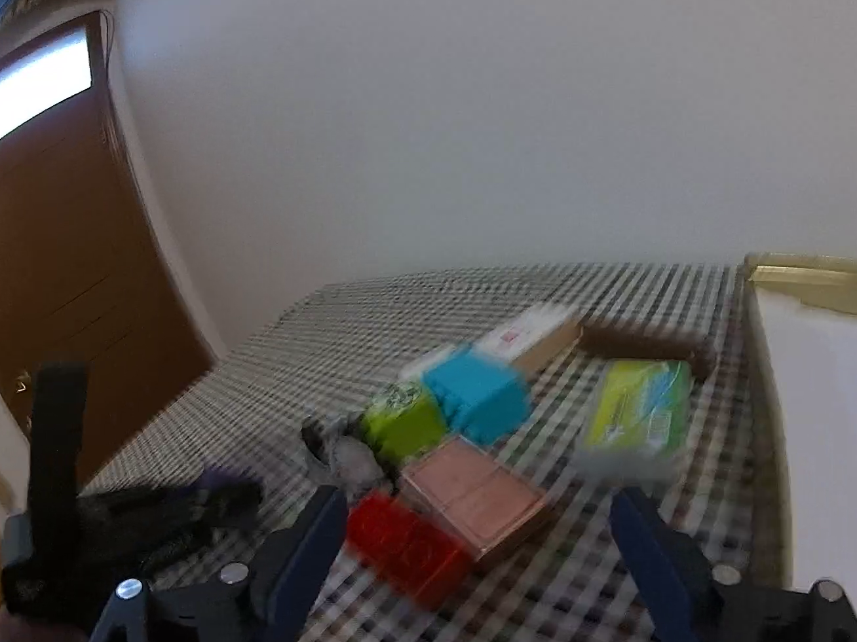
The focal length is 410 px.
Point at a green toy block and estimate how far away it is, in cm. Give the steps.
Position in the image: (405, 423)
Edge pixels: (367, 439), (436, 403)
Apparent size = √((436 - 367)² + (439 - 403)²) = 78 px
Real size ≈ 4.5 cm
Depth = focal length · real size / apparent size = 410 · 4.5 / 78 = 23.7 cm
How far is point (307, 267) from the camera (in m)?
0.692
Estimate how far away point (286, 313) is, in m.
0.622
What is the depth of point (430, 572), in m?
0.145
